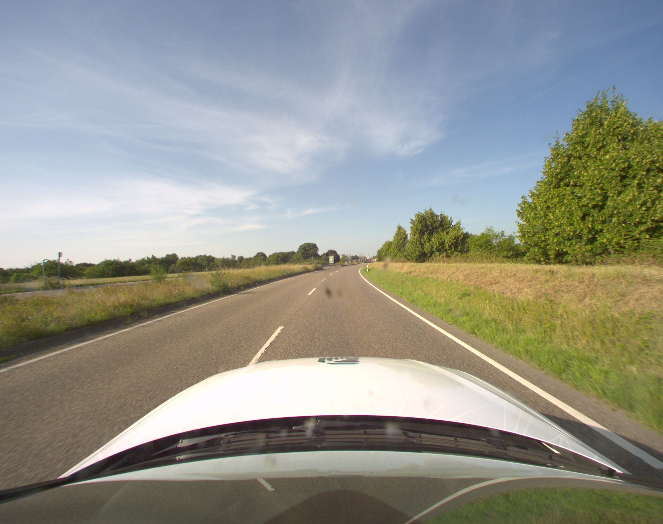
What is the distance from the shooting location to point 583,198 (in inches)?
302

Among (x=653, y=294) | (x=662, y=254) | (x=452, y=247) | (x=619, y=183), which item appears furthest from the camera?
(x=452, y=247)

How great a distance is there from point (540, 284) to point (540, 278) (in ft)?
1.32

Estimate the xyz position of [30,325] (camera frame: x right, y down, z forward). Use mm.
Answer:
(-5753, 1203, 4950)

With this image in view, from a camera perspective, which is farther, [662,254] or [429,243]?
[429,243]

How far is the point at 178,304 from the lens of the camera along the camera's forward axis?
895 centimetres

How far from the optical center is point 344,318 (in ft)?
22.7

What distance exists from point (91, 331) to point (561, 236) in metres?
13.2

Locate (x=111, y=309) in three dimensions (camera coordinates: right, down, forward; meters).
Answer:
(-5.68, 1.21, 6.63)

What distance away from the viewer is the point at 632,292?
426 centimetres

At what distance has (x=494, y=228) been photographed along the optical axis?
3243 cm

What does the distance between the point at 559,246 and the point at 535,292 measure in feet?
10.9

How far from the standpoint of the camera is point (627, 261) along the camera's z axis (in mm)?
6408

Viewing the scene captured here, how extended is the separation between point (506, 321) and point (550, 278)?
2071mm

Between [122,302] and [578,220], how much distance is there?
14555 mm

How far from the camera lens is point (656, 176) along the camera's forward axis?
7468 millimetres

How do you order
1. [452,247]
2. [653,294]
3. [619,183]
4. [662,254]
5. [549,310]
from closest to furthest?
[653,294] → [549,310] → [662,254] → [619,183] → [452,247]

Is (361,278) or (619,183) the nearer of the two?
(619,183)

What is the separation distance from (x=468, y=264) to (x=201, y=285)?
12.9 meters

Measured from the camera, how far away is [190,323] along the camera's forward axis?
6.50 meters

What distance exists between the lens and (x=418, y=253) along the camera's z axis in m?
22.5

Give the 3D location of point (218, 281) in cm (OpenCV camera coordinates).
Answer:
(-577, 99, 1301)

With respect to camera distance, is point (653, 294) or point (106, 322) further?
point (106, 322)
